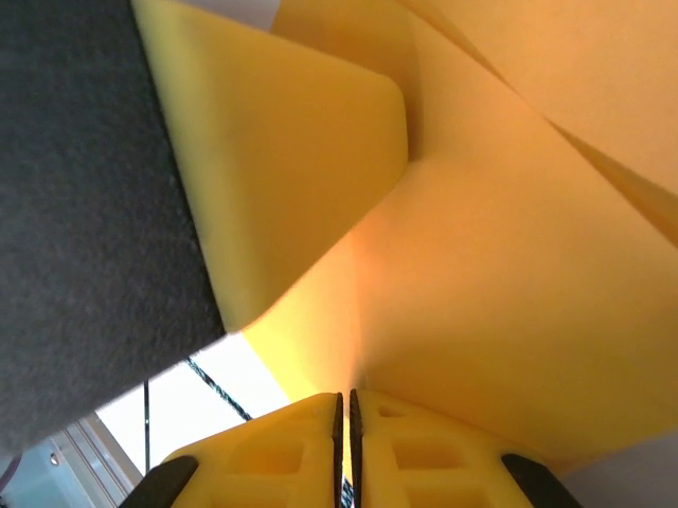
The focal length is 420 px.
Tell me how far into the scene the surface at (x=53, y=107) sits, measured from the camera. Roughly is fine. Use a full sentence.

Relative to the camera, the surface at (x=53, y=107) sits at a depth of 3 cm.

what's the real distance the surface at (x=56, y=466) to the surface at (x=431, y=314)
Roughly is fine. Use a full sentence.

Between the surface at (x=56, y=466) and the surface at (x=431, y=314), the distance is 35 cm.

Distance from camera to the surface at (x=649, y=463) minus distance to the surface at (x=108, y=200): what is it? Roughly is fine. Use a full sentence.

Behind the surface at (x=108, y=200), at a greater camera distance, sits the surface at (x=649, y=463), by 2 cm.

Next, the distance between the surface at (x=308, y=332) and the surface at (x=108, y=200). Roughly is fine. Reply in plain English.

Straight-line distance, the surface at (x=308, y=332) to the surface at (x=108, y=200): 7 cm.

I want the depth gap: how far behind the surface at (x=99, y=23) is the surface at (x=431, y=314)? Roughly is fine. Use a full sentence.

The offset in depth of the surface at (x=431, y=314) relative to the surface at (x=99, y=23) is 4 cm.

